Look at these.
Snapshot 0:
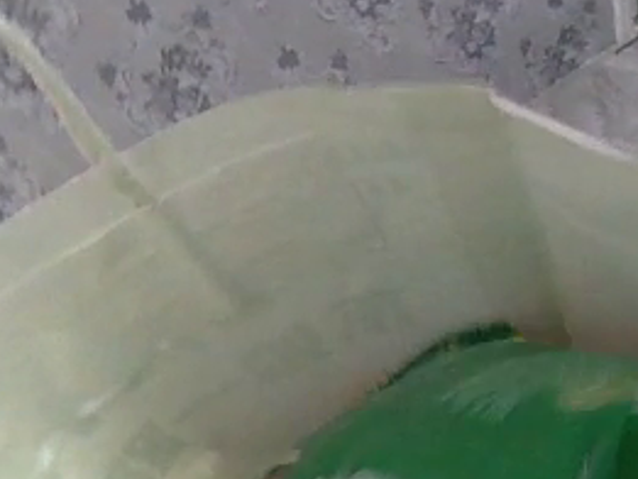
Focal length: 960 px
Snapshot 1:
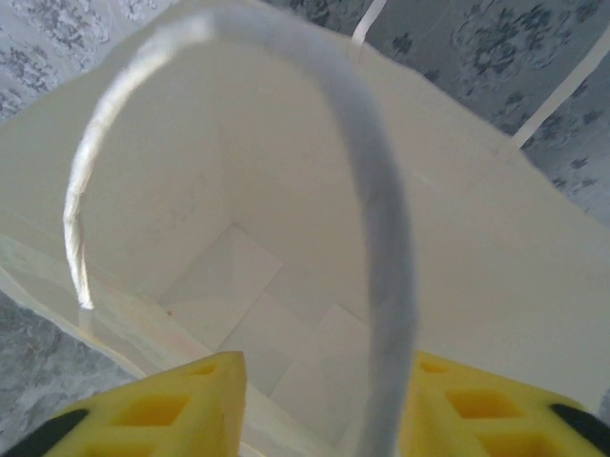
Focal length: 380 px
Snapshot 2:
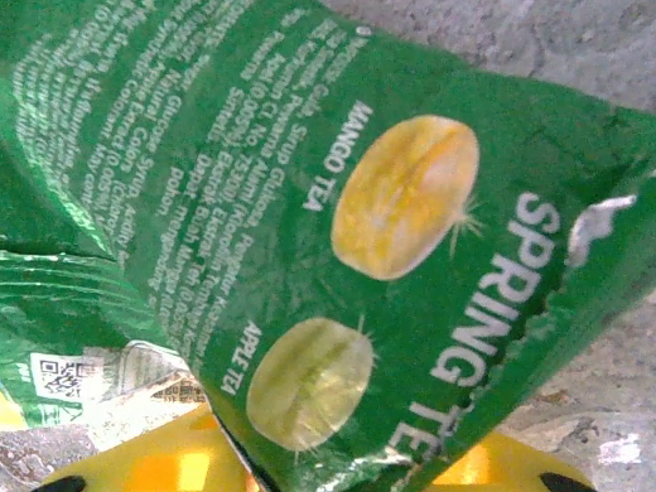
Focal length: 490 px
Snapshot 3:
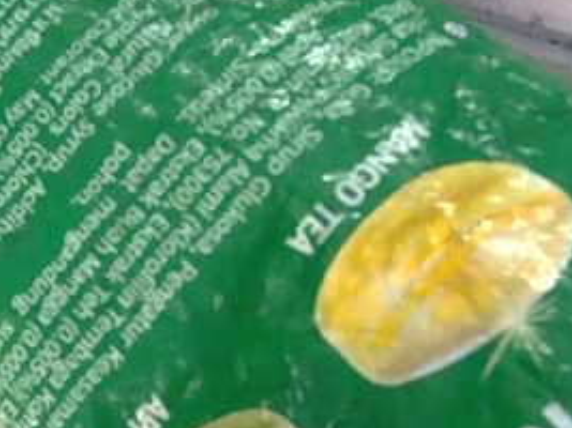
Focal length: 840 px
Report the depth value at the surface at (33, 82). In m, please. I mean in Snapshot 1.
About 0.327 m.

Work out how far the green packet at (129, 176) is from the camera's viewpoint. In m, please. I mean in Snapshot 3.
About 0.065 m.

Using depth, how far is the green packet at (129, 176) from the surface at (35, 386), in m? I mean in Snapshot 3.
roughly 0.018 m

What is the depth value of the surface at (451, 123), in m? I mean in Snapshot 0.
0.195 m from the camera.

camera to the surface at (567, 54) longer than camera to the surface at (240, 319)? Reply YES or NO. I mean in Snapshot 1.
NO

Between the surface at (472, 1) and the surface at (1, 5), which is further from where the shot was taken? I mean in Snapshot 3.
Looks like the surface at (472, 1).

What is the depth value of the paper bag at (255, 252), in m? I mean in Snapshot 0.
Approximately 0.207 m.

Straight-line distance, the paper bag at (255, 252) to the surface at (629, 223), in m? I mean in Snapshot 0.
About 0.079 m.

